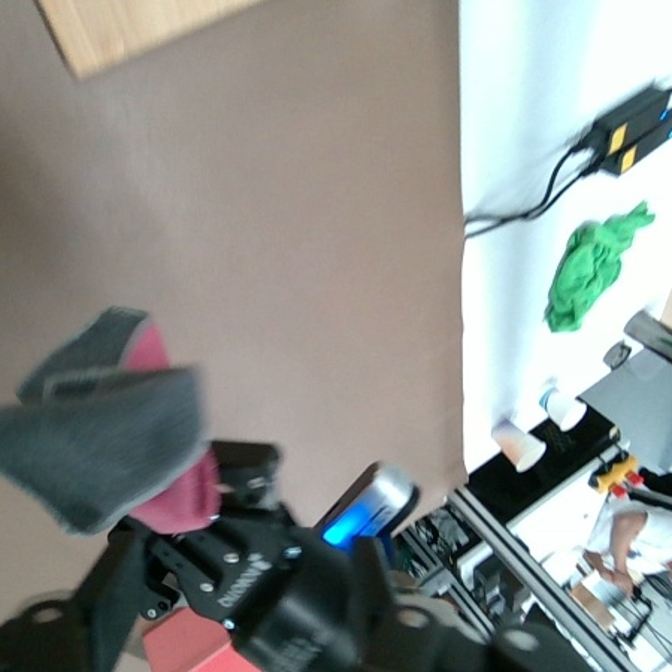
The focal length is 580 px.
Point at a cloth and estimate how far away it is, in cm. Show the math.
Position in the image: (592, 265)
Opposite edges: (550, 328), (620, 215)
Size in pixels = √((620 - 550)² + (328 - 215)²) = 133 px
Actual size ≈ 20.8 cm
Distance = focal length × actual size / size in pixels = 580 × 20.8 / 133 = 90.7 cm
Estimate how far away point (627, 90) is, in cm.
73.6
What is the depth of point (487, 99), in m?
0.62
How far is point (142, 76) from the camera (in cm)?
42.8
